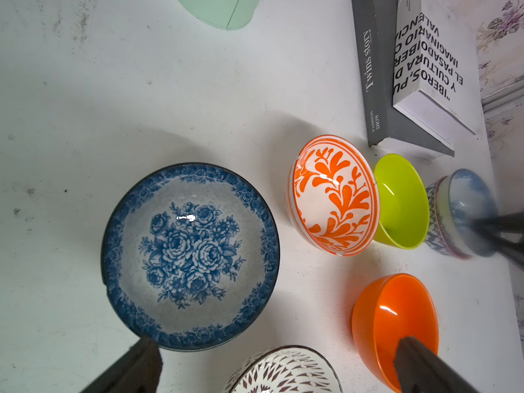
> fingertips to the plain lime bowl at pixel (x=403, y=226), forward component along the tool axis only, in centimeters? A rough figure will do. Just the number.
23
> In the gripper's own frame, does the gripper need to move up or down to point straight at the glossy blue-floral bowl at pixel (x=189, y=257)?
down
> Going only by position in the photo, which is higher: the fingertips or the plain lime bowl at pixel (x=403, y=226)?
the plain lime bowl at pixel (x=403, y=226)
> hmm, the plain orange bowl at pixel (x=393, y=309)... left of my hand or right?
right
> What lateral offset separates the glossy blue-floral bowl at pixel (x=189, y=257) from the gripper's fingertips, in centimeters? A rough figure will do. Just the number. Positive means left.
8
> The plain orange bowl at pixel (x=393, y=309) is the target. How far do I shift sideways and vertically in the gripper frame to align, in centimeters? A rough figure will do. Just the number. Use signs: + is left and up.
-14, -15
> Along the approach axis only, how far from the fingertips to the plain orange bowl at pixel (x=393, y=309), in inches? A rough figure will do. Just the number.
6
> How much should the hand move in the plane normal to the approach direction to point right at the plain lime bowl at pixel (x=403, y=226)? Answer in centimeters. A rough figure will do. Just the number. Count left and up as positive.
-17, -9
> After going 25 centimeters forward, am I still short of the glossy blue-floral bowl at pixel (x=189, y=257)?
nope
